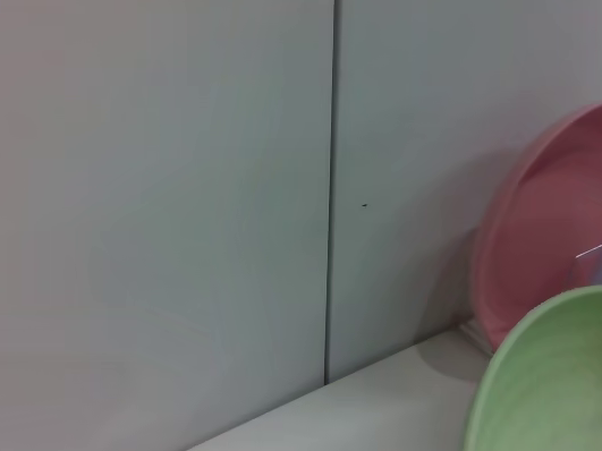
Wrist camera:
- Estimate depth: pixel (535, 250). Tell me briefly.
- 19.3 inches, roughly.
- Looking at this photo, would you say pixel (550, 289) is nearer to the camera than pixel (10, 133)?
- No.
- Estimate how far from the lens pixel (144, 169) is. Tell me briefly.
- Approximately 13.3 inches.
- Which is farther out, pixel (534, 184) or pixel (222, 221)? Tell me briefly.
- Pixel (534, 184) is further away.
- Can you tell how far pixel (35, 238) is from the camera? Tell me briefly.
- Close to 12.7 inches.
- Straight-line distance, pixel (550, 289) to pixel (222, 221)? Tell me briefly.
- Estimated: 10.3 inches.
